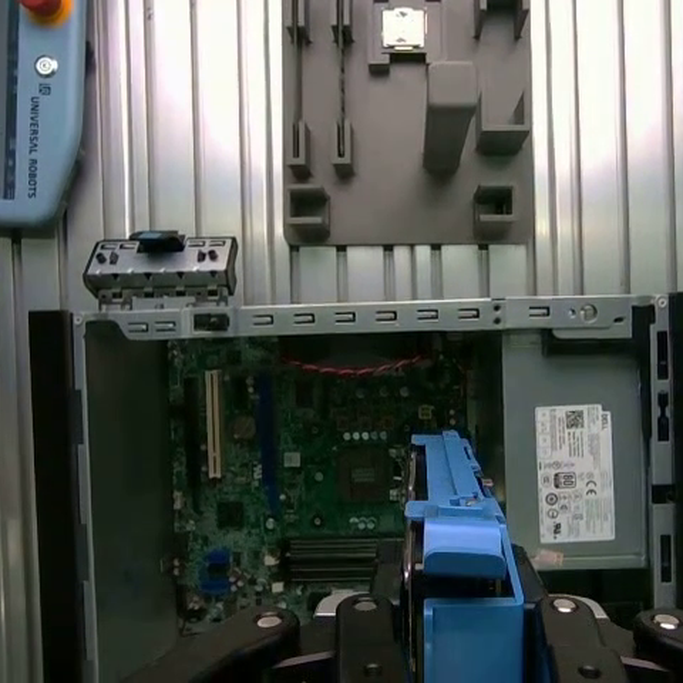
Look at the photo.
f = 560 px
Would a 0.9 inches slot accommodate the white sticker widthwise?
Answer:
No
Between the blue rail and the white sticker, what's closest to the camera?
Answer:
The blue rail
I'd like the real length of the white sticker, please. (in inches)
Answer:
Roughly 3.1 inches
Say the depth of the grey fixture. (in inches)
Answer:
Roughly 18.3 inches
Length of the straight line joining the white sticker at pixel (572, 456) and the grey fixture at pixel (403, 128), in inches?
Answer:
Roughly 11.9 inches
